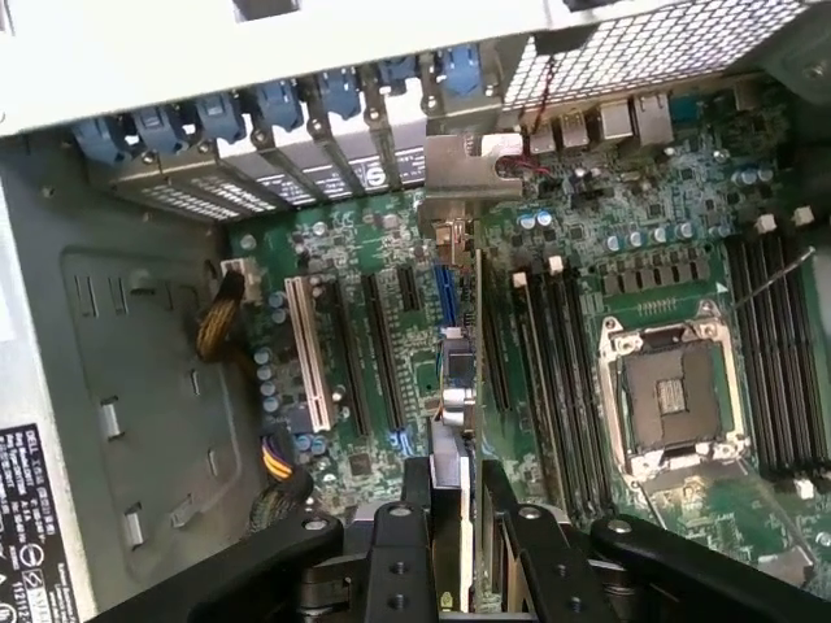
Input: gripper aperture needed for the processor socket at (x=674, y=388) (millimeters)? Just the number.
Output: 77
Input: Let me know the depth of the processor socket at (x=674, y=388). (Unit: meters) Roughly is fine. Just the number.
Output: 0.29
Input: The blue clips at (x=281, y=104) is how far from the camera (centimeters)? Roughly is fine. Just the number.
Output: 16
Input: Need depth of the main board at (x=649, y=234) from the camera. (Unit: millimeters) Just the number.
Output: 284
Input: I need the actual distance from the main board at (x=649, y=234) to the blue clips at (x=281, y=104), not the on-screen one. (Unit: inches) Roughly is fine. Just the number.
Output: 8
